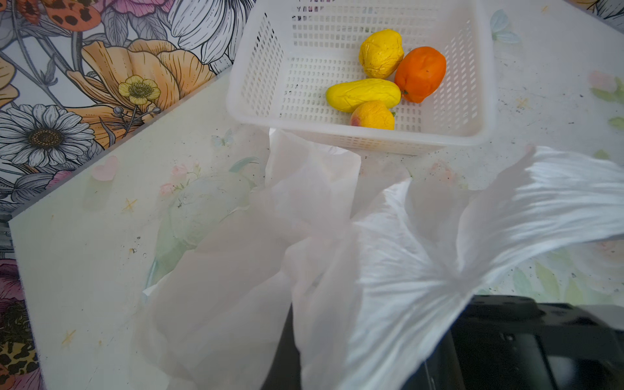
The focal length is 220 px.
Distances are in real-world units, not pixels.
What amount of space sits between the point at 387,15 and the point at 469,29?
13.0 centimetres

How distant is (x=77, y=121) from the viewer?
0.394 m

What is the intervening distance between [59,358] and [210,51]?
1.787 ft

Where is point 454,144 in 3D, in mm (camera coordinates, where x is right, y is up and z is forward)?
(181, 49, 263)

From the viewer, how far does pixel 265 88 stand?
390mm

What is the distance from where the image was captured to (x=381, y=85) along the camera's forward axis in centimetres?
36.2

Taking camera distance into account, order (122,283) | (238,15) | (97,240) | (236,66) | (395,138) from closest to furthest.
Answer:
(395,138)
(236,66)
(122,283)
(97,240)
(238,15)

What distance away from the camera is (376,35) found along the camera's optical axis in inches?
14.58

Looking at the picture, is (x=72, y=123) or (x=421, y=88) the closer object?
(x=421, y=88)

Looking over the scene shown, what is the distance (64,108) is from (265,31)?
36.0 centimetres

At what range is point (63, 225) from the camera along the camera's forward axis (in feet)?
1.296

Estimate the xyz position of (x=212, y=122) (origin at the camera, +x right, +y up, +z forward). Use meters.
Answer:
(-0.180, 0.120, 0.432)

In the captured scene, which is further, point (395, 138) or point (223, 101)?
point (223, 101)

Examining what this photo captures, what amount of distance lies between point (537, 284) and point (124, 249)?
626 mm

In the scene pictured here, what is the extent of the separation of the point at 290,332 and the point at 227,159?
1.226 feet

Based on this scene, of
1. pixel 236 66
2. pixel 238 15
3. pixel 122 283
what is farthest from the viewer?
pixel 238 15

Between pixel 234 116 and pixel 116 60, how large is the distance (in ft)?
0.815

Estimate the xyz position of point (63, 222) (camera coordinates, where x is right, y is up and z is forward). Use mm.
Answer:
(-437, -59, 397)

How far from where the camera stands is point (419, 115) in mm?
392

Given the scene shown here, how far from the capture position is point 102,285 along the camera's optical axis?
35.6 cm

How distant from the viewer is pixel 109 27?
0.330 metres

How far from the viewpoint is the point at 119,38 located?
0.346 m

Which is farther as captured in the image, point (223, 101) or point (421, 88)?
point (223, 101)
